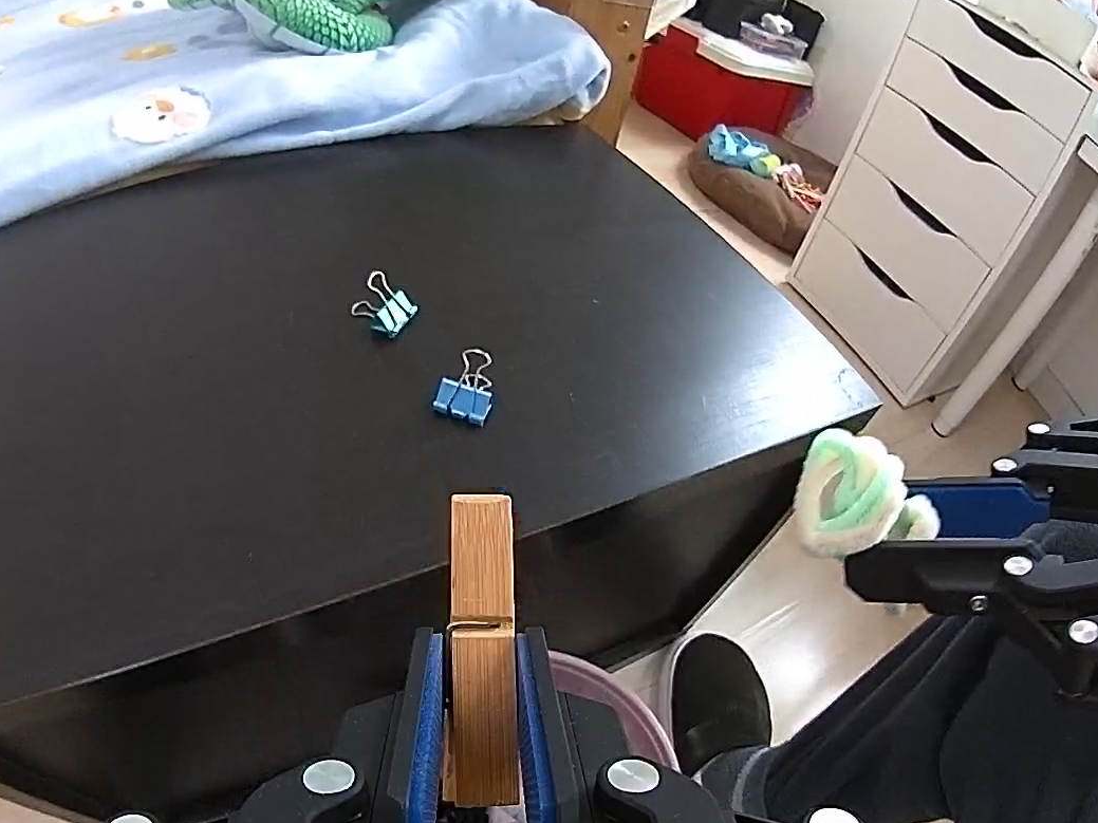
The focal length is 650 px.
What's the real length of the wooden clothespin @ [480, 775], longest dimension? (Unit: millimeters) 59 mm
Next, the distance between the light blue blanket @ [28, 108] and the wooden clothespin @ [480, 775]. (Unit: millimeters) 734 mm
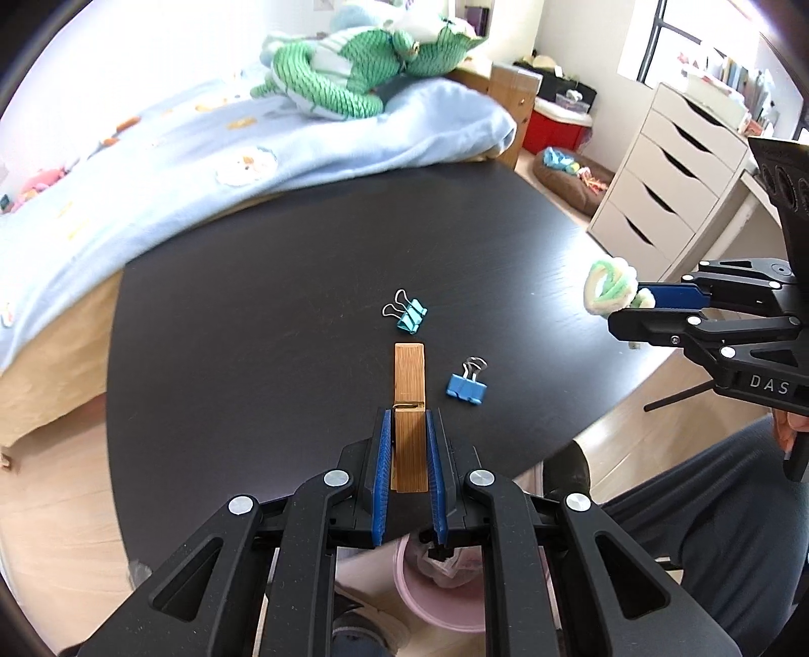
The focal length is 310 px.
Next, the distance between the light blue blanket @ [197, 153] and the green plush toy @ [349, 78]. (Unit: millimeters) 291 mm
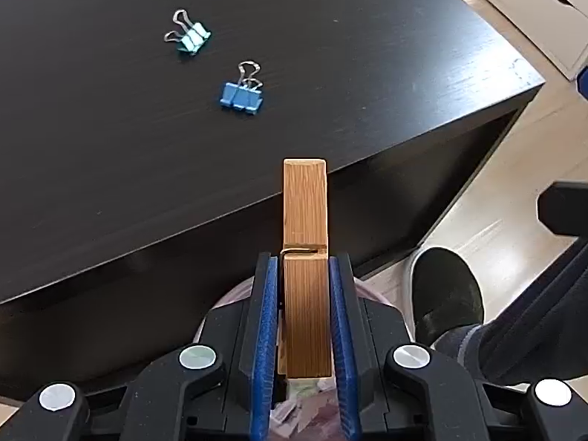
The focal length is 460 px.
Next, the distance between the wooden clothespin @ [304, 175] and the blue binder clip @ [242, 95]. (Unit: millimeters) 193 mm
